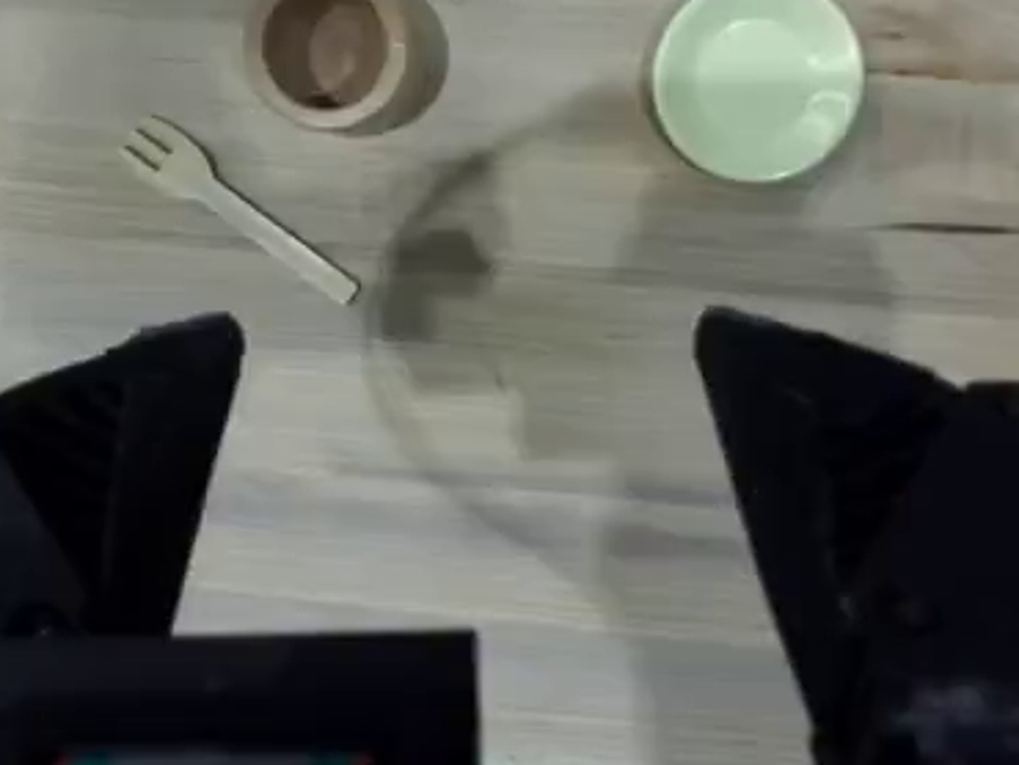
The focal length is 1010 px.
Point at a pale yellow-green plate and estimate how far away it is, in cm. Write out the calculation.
Location: (758, 67)
Edges: (651, 77), (863, 77)
Span in pixels = 863 − 651 = 212 px
Physical span ≈ 8.1 cm
Depth = focal length × physical span ÷ span in pixels = 1010 × 8.1 ÷ 212 = 38.6 cm
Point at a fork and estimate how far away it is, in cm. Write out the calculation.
Location: (163, 155)
Edges: (132, 132), (354, 299)
Span in pixels = √((354 − 132)² + (299 − 132)²) = 278 px
Physical span ≈ 11.5 cm
Depth = focal length × physical span ÷ span in pixels = 1010 × 11.5 ÷ 278 = 41.8 cm
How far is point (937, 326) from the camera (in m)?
0.40
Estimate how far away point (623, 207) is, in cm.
40.7
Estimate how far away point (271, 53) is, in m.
0.36
